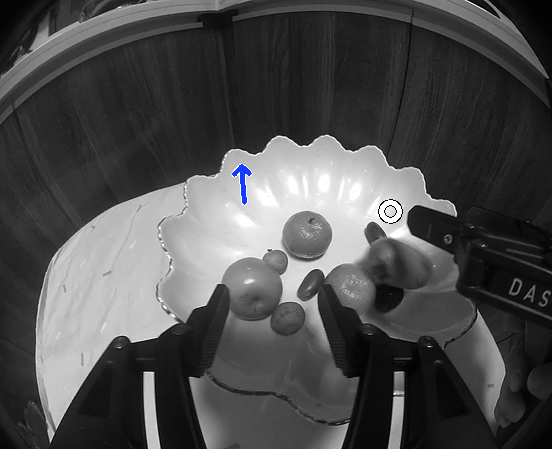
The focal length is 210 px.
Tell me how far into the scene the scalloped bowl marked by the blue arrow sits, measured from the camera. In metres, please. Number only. 0.234
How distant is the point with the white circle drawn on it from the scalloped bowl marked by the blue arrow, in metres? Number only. 0.185
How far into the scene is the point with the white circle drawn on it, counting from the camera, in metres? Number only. 0.228
